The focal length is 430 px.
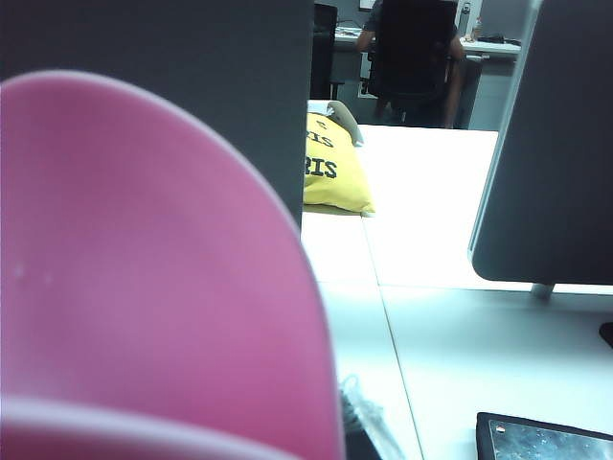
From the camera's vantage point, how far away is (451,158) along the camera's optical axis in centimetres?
98.2

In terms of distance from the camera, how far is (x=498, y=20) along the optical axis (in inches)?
139.44

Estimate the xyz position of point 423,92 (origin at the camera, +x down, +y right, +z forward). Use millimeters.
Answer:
(-964, 791, 3092)

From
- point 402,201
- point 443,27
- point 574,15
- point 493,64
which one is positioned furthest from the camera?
point 493,64

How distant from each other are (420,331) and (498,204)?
0.161m

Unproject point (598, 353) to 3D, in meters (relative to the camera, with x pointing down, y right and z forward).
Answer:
(0.129, 0.297, 0.454)

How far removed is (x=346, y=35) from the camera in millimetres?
3355

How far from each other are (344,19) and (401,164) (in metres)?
2.953

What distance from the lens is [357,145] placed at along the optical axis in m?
1.022

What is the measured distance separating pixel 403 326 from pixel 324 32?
2624 millimetres

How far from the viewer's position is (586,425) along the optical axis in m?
0.375

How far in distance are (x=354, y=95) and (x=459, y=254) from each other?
3253 mm

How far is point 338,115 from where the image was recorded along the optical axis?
917 mm

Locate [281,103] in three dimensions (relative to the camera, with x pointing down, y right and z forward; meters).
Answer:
(-0.119, -0.029, 0.414)

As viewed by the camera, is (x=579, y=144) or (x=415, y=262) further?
(x=415, y=262)

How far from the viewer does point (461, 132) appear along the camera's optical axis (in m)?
1.171

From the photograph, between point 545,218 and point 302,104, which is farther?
point 545,218

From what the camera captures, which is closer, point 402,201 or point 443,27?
point 402,201

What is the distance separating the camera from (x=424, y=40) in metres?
2.857

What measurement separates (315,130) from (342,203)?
0.159 metres

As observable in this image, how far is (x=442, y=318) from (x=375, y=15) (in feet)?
9.212

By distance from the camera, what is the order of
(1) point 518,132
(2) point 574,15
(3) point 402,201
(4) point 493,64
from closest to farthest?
1. (2) point 574,15
2. (1) point 518,132
3. (3) point 402,201
4. (4) point 493,64

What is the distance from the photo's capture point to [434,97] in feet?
10.188
